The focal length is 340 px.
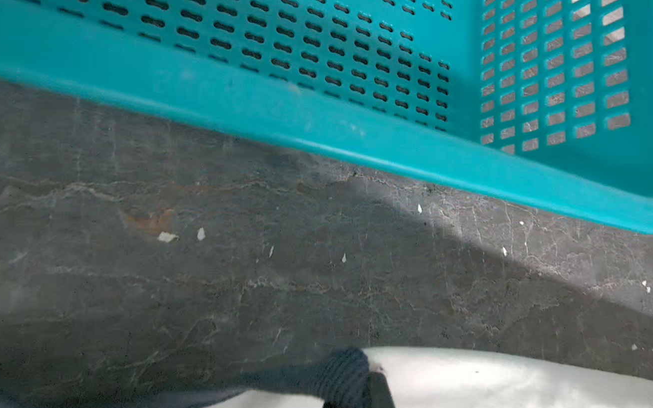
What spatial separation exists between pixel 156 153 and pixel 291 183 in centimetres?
6.4

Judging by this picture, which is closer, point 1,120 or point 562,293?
point 1,120

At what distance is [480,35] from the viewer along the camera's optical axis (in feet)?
0.745

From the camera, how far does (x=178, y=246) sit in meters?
0.163

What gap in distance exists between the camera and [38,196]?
15.2 cm

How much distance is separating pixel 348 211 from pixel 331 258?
0.089 ft

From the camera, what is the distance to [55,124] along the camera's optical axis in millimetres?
158

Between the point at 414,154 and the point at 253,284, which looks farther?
the point at 253,284

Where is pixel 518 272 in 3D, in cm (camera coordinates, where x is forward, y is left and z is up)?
(22.0, -13.5, -4.5)

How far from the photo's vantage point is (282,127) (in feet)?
0.243

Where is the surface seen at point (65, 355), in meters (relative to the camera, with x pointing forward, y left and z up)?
(0.144, 0.104, -0.057)

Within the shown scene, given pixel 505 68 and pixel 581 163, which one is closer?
pixel 581 163

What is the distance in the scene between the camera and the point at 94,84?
6.6 centimetres

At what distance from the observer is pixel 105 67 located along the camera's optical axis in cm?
6.7

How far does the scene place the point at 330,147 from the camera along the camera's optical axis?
77 millimetres

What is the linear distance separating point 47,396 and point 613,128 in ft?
0.873

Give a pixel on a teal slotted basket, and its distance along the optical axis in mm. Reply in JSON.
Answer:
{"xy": [244, 100], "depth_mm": 73}

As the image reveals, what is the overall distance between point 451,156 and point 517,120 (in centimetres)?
13.5
